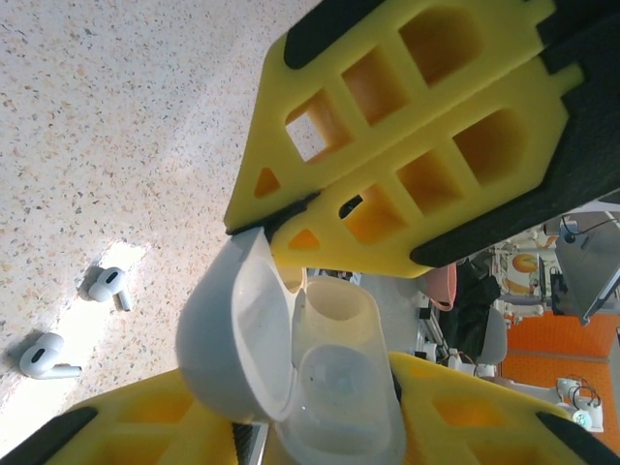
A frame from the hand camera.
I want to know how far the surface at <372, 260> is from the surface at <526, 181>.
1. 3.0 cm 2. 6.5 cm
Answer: 1.
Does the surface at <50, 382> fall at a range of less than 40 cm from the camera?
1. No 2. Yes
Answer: 2.
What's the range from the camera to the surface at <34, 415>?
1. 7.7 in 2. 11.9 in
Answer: 1.
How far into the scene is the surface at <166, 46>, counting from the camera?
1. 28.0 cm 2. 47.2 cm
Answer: 1.
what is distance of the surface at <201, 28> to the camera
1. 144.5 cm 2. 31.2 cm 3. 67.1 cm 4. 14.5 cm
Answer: 2.
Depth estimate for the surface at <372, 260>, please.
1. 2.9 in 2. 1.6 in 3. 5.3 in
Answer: 1.
